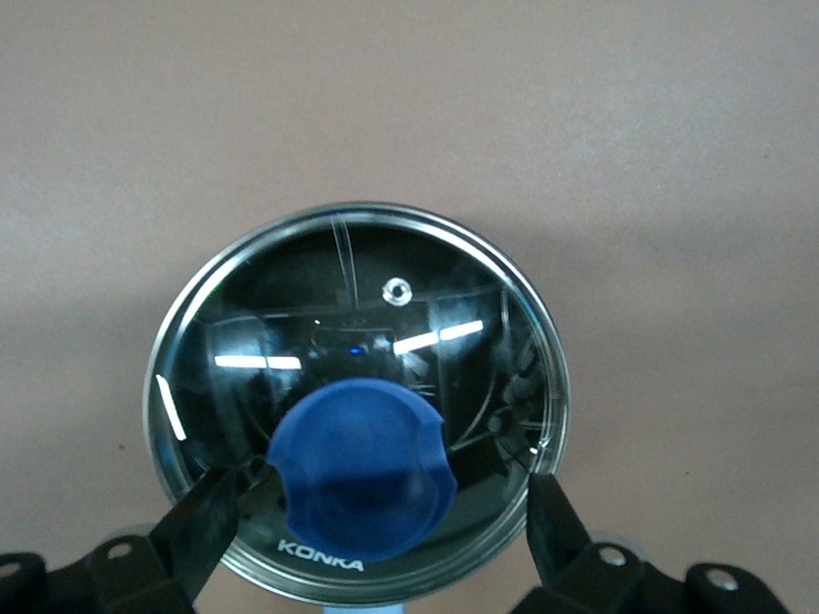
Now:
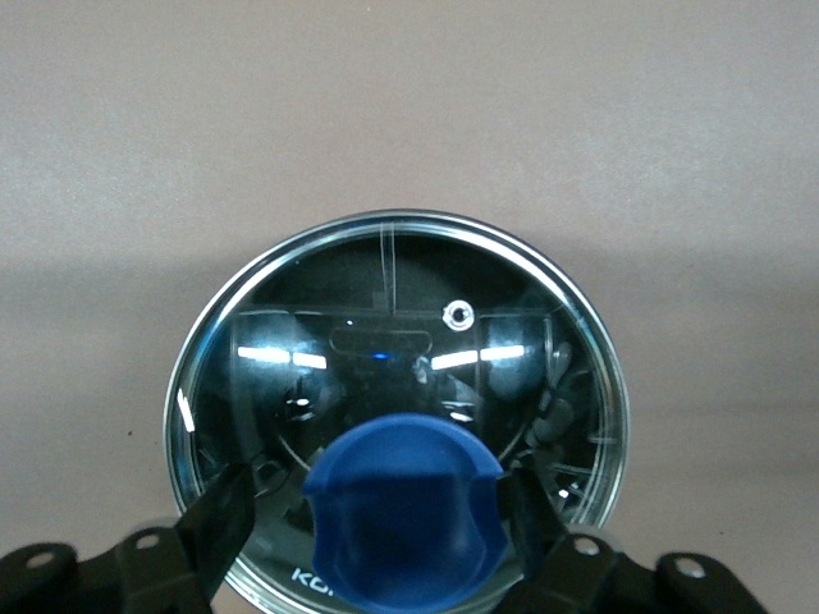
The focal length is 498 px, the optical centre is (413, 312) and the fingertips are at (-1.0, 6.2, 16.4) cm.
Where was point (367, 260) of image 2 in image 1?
[325, 257]
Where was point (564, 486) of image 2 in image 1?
[534, 444]
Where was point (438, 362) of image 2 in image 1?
[400, 347]
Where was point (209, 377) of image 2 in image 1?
[191, 386]
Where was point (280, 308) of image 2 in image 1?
[249, 314]
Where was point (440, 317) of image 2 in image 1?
[384, 298]
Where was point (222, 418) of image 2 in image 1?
[209, 424]
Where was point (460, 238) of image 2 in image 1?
[400, 224]
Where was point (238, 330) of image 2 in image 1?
[212, 339]
